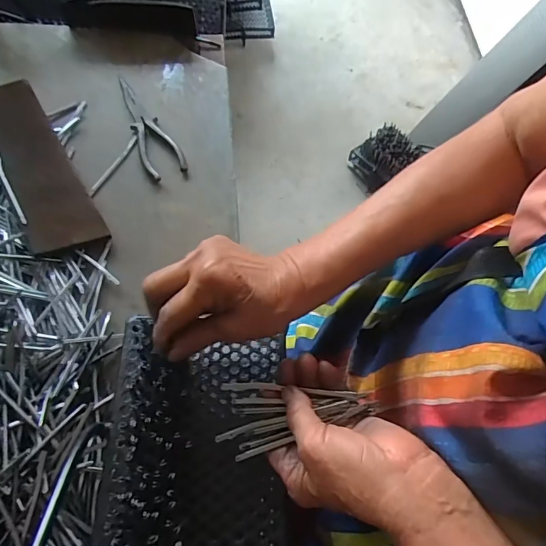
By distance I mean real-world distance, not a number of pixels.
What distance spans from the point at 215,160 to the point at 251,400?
13.22 inches

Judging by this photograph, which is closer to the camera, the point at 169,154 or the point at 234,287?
the point at 234,287

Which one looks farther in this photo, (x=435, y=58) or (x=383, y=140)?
(x=435, y=58)

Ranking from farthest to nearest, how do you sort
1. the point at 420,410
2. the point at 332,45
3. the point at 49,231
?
the point at 332,45 > the point at 49,231 > the point at 420,410

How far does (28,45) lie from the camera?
635 mm

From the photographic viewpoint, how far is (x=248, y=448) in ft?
1.08

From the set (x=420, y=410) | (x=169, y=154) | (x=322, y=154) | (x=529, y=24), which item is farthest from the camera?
(x=322, y=154)

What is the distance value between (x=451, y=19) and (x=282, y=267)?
1.55m

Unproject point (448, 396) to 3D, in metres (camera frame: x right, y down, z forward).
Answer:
(0.117, 0.082, 0.289)

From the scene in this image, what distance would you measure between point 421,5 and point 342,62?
437 mm

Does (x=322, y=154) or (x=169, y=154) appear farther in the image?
(x=322, y=154)

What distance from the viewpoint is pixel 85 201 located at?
0.53 m

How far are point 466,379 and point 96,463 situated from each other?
33.6 cm

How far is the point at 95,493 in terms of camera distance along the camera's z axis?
1.314 ft

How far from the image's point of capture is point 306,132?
1271mm

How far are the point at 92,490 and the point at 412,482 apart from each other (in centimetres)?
29.6

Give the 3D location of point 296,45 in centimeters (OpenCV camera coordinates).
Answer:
(7.5, -72.0, 138.2)

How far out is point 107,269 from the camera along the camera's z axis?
502 mm

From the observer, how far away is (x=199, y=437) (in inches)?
14.18

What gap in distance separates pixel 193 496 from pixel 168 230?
29.7cm

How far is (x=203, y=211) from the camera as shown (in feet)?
1.76

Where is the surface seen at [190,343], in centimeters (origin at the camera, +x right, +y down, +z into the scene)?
(-6.1, 5.2, 32.0)

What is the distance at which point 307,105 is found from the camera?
1.30 metres
